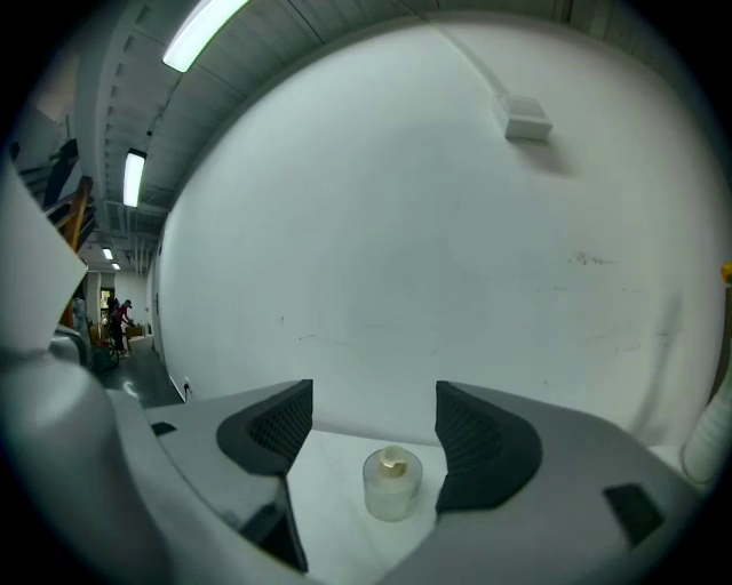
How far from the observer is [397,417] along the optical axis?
0.854ft

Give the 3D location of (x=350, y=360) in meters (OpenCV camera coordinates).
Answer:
(-0.031, 0.119, 0.296)

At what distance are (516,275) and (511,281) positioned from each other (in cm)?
1.1

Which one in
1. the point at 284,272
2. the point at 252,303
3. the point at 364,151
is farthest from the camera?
the point at 252,303

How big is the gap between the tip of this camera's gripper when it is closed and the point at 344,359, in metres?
0.208

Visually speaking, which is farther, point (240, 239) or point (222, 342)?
point (222, 342)

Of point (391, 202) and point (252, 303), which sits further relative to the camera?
point (252, 303)

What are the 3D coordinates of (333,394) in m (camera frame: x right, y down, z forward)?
(-0.069, 0.201, 0.311)

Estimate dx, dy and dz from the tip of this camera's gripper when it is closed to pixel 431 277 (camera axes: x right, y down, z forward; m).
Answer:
(0.101, -0.079, 0.139)

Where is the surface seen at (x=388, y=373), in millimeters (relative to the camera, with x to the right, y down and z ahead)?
(33, 131, 269)

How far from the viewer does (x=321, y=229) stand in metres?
0.326

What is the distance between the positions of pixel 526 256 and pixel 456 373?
199mm

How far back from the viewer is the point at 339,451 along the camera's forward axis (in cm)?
24.0

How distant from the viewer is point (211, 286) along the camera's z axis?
21.57 inches

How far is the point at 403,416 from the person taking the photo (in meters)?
0.257

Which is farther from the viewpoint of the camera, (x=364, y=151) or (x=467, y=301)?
(x=364, y=151)

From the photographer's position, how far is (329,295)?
12.39 inches

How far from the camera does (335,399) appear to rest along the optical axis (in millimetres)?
310

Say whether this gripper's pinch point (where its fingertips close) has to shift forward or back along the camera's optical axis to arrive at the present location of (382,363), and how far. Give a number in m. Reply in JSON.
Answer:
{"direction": "forward", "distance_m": 0.167}

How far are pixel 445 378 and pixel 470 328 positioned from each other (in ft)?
0.281

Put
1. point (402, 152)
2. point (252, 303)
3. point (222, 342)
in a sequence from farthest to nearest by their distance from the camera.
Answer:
1. point (222, 342)
2. point (252, 303)
3. point (402, 152)

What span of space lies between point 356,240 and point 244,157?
705 millimetres

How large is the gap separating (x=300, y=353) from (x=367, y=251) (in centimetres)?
25.3

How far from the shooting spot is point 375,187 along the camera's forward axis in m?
0.282

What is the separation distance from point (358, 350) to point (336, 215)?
0.255 meters

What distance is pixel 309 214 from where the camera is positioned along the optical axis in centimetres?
34.1

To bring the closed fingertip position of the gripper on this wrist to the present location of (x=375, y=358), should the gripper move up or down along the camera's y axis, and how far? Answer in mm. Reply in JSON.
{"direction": "down", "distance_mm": 54}
